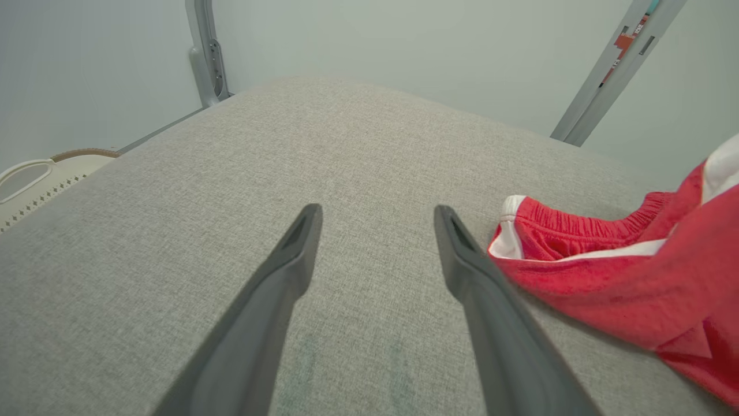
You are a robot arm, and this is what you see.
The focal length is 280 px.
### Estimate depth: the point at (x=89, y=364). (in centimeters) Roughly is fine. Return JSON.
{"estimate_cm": 14}

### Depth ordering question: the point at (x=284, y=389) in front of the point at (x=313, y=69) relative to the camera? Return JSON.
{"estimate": true}

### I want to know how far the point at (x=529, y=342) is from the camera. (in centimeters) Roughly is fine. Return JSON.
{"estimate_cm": 6}

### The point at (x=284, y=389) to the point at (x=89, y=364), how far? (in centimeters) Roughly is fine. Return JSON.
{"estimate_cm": 10}

